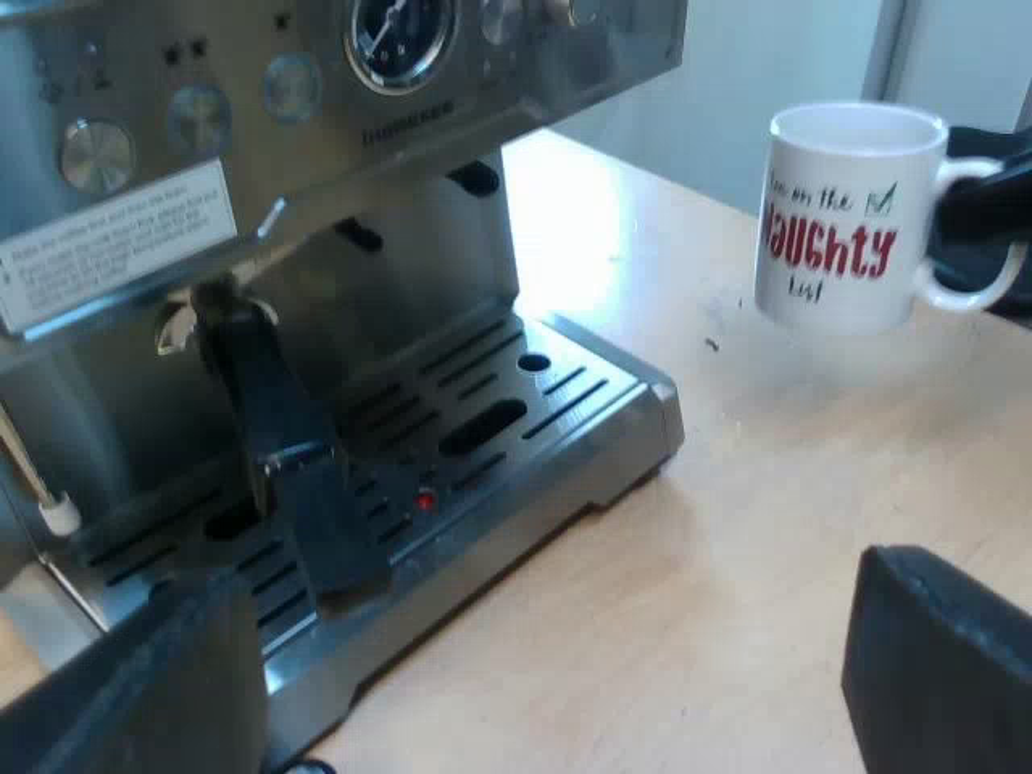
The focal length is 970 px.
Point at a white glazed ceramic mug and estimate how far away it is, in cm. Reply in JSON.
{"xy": [858, 170], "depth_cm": 43.0}
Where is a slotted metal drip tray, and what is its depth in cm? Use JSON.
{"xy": [439, 428], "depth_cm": 49.5}
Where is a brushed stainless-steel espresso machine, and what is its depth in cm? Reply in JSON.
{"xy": [274, 374], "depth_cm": 30.0}
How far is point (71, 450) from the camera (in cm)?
39.9
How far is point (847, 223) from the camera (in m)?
0.446
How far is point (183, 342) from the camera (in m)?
0.380
